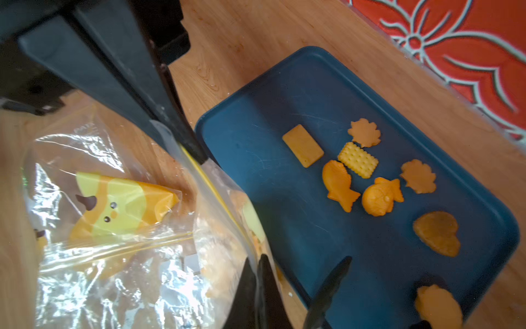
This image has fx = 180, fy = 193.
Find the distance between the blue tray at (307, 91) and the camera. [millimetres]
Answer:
308mm
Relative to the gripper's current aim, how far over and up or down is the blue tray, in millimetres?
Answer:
81mm right, 46mm up
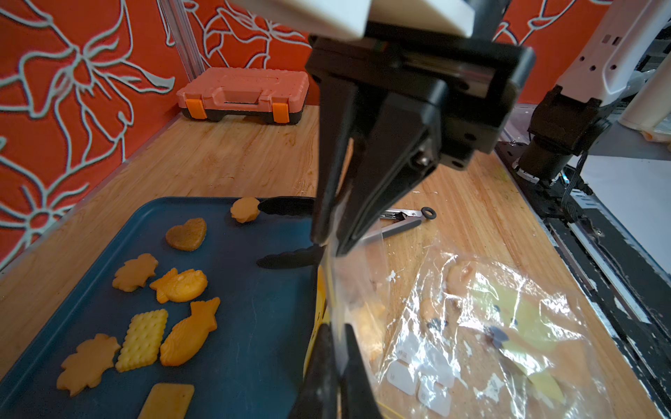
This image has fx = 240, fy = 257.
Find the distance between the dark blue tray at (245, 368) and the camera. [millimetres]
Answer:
220mm
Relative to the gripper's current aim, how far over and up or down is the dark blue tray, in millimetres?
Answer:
88mm left, 142mm down
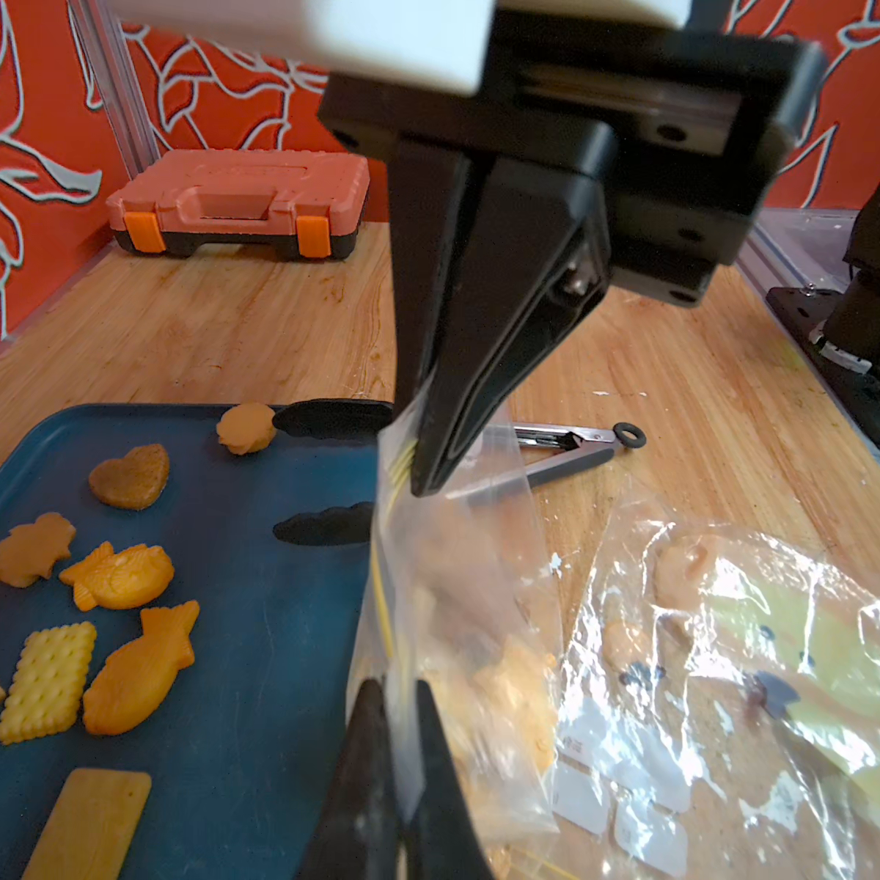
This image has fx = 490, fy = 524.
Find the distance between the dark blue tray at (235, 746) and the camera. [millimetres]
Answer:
224mm
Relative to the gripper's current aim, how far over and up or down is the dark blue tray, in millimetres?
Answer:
76mm left, 135mm down
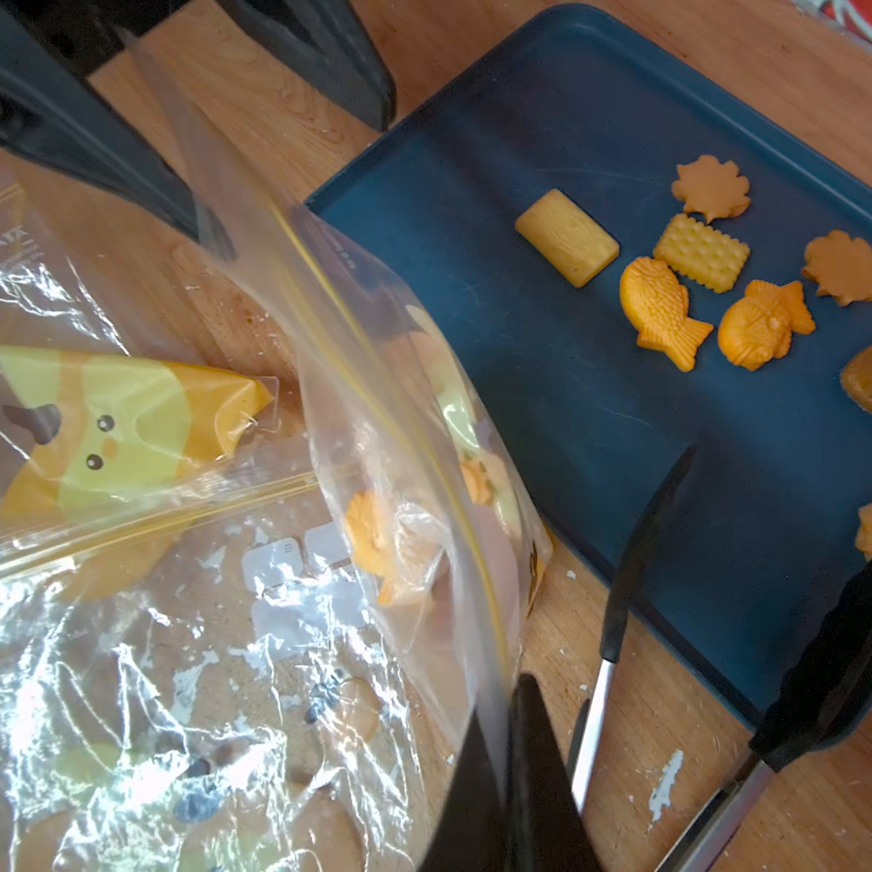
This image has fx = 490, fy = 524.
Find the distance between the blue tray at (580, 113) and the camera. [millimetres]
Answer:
326mm
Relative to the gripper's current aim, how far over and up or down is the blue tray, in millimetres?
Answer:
44mm right, 116mm up
